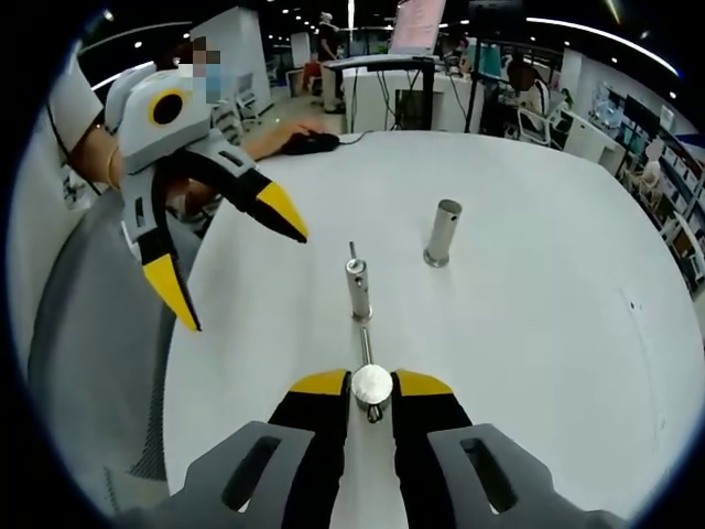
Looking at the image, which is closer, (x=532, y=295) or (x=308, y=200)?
(x=532, y=295)

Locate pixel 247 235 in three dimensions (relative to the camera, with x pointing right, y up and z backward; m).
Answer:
(-0.141, 0.042, -0.258)

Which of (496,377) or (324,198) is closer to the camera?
(496,377)

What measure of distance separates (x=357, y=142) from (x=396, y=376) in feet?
1.370

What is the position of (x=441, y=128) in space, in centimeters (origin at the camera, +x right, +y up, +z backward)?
(65.6, 119.3, -163.5)

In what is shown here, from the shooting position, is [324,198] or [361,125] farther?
[361,125]

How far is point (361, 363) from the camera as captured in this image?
0.166m

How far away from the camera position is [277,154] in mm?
397

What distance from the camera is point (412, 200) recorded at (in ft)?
0.920

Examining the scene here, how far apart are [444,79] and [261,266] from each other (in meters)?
1.955

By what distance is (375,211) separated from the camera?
26.9 cm

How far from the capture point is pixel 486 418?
13.0 centimetres

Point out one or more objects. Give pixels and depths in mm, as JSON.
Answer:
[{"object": "cotter pin", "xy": [365, 344], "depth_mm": 172}]

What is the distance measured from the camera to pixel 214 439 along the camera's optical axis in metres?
0.122

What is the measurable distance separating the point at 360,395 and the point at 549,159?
2.130ft

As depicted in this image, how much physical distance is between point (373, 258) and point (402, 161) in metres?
0.209

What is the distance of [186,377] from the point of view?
0.153m

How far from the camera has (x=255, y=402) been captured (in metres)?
0.146
